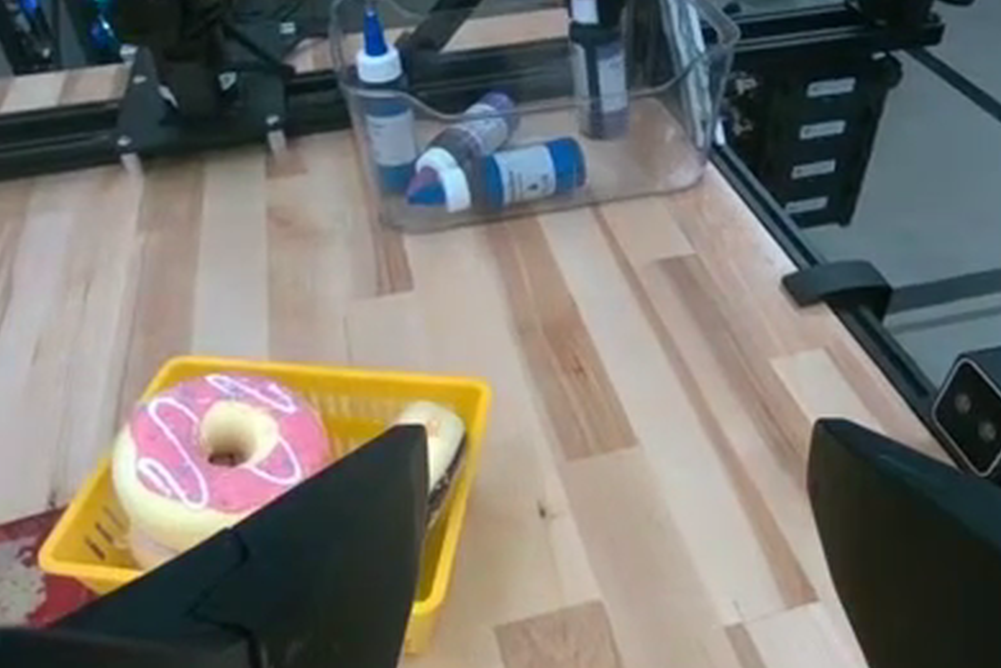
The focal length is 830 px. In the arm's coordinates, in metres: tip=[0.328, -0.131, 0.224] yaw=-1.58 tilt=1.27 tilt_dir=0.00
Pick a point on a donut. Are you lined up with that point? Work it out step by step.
Donut: at (216, 454)
Spot straight below the gripper: below the picture
Gap right in the picture ~ -0.154 m
Gap up in the picture ~ 0.161 m
Picture right, in the arm's axes = (cos(yaw), sin(yaw)) = (cos(-1.58), sin(-1.58)) = (-0.009, -1.000)
Picture up, in the arm's axes = (-sin(yaw), cos(yaw)) = (1.000, -0.009)
Move = gap right * picture right + gap up * picture up = -0.154 * (-0.009, -1.000) + 0.161 * (1.000, -0.009) = (0.162, 0.153) m
New position = tip + move = (0.328, -0.131) + (0.162, 0.153) = (0.490, 0.022) m
Distance to move = sqrt(0.162**2 + 0.153**2) = 0.223 m
Lined up (within 0.02 m)? 0.223 >= 0.02, so no
